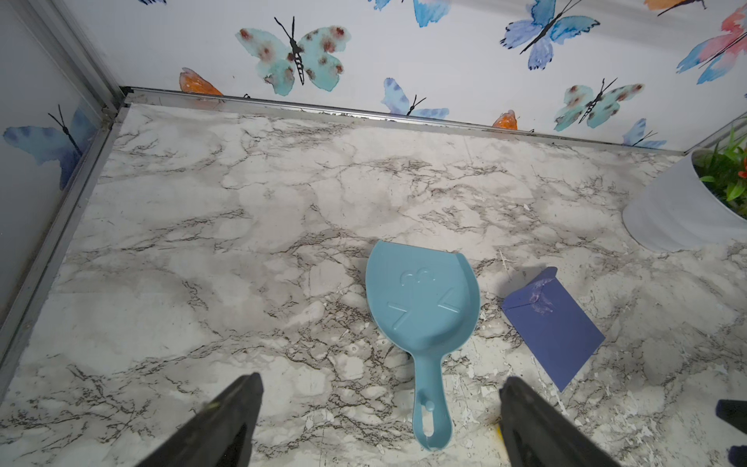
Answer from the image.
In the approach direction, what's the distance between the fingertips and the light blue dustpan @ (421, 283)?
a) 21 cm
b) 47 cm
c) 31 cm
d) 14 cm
a)
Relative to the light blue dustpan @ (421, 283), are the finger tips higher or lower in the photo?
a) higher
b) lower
b)
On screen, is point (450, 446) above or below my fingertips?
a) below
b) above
a)
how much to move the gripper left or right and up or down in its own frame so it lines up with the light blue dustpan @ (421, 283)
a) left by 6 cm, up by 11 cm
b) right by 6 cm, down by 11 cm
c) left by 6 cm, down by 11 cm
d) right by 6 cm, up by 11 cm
b)
